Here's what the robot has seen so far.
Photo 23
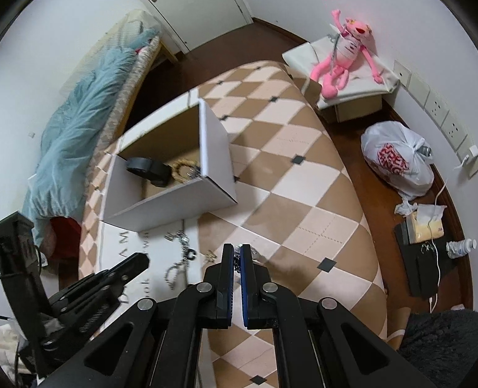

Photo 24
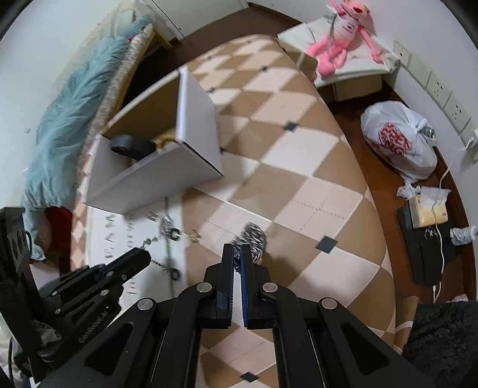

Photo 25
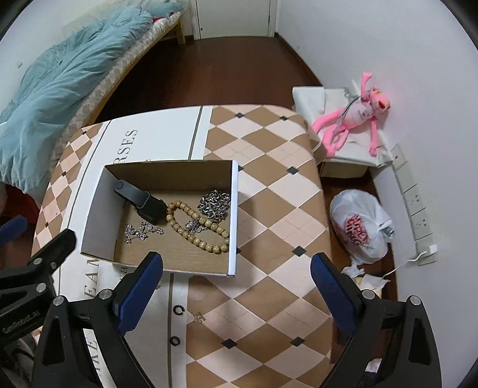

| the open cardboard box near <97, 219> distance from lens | 19.0 cm |
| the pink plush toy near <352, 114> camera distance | 60.8 cm |
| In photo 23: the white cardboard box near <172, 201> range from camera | 19.2 cm |
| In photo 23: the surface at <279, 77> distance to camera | 28.5 cm |
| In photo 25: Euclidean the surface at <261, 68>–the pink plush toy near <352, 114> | 95.6 cm |
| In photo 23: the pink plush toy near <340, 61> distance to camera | 52.6 cm |
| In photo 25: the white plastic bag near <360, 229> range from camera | 49.7 cm |
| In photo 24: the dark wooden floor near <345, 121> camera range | 60.3 cm |
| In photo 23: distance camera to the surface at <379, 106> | 54.1 cm |
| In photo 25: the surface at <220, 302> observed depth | 20.0 cm |
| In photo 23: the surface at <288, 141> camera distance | 22.7 cm |
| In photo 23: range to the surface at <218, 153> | 20.8 cm |
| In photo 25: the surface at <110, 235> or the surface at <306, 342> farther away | the surface at <110, 235> |
